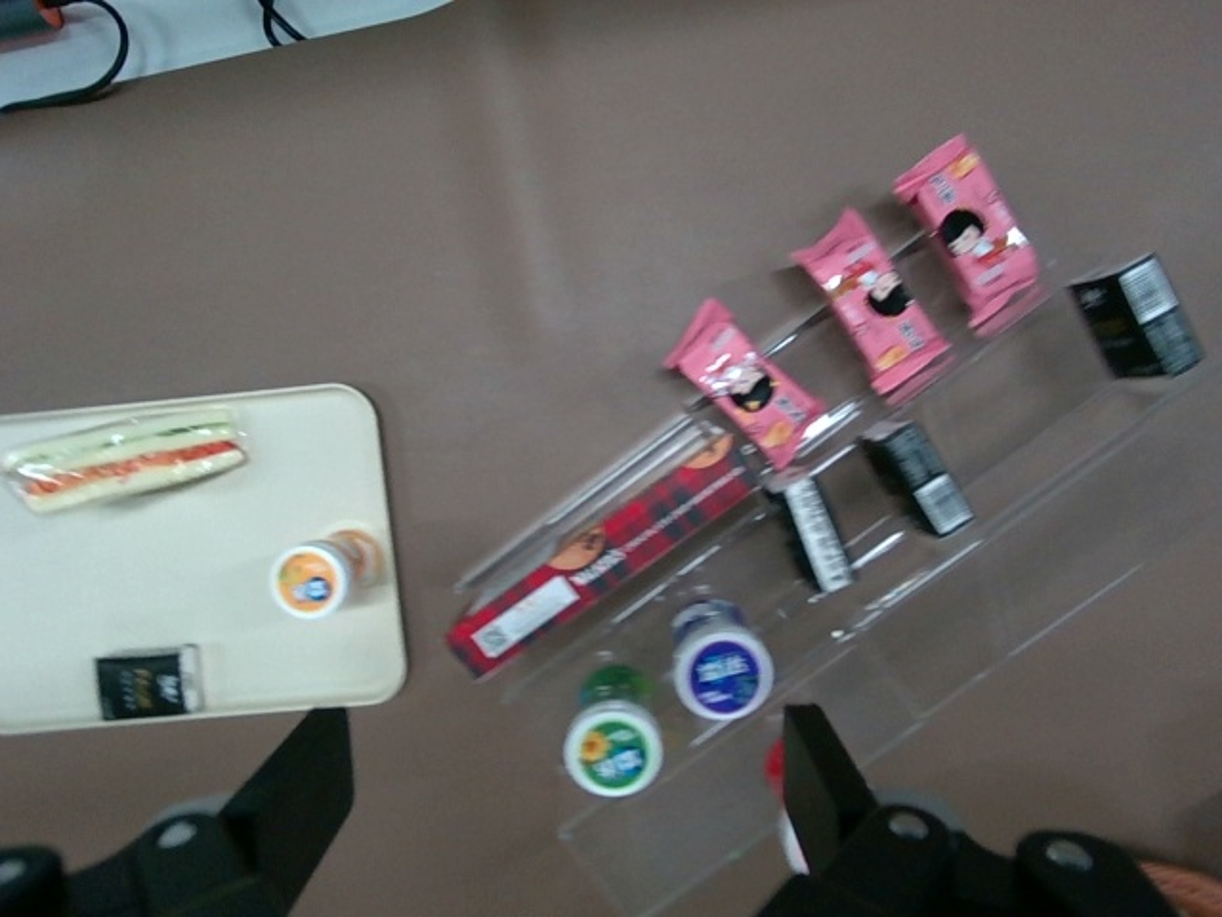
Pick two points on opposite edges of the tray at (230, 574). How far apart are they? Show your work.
Physical span ≈ 26.8 cm
Opposite edges: (180, 400), (206, 718)
Span in the image = √((206 − 180)² + (718 − 400)²) = 319 px
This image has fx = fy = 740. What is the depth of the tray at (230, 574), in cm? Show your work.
Depth = focal length × physical span ÷ span in the image = 740 × 26.8 ÷ 319 = 62.2 cm
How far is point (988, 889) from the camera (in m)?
0.091
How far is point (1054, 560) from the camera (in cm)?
59.7
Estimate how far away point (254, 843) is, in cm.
10.4
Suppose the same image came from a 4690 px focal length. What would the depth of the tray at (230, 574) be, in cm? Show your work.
Depth = focal length × physical span ÷ span in the image = 4690 × 26.8 ÷ 319 = 394.0 cm
